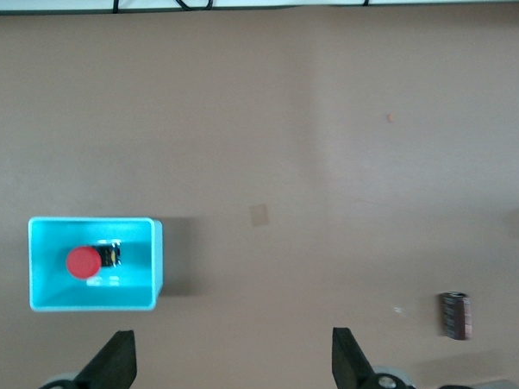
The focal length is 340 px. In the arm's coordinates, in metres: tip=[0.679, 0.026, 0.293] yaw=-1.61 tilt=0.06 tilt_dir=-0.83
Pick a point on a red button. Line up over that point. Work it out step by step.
Red button: at (83, 263)
Spot straight below the gripper: (241, 245)
Error right in the picture ~ -0.178 m
Error up in the picture ~ -0.004 m
Picture right, in the arm's axes = (cos(yaw), sin(yaw)) = (cos(-1.61), sin(-1.61)) = (-0.039, -0.999)
Picture up, in the arm's axes = (-sin(yaw), cos(yaw)) = (0.999, -0.039)
Move = error right * picture right + error up * picture up = -0.178 * (-0.039, -0.999) + (-0.004) * (0.999, -0.039) = (0.003, 0.178) m
Goal = tip + move = (0.679, 0.026) + (0.003, 0.178) = (0.682, 0.204) m
Length of the move = sqrt(0.003**2 + 0.178**2) = 0.178 m
Already lined up (within 0.02 m)? 0.178 >= 0.02, so no
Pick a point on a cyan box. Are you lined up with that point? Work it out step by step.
Cyan box: at (95, 304)
Spot straight below the gripper: (241, 245)
Error right in the picture ~ -0.178 m
Error up in the picture ~ -0.059 m
Picture right, in the arm's axes = (cos(yaw), sin(yaw)) = (cos(-1.61), sin(-1.61)) = (-0.039, -0.999)
Picture up, in the arm's axes = (-sin(yaw), cos(yaw)) = (0.999, -0.039)
Move = error right * picture right + error up * picture up = -0.178 * (-0.039, -0.999) + (-0.059) * (0.999, -0.039) = (-0.052, 0.180) m
Goal = tip + move = (0.679, 0.026) + (-0.052, 0.180) = (0.627, 0.206) m
Length of the move = sqrt((-0.052)**2 + 0.180**2) = 0.187 m
Lined up (within 0.02 m)? 0.187 >= 0.02, so no
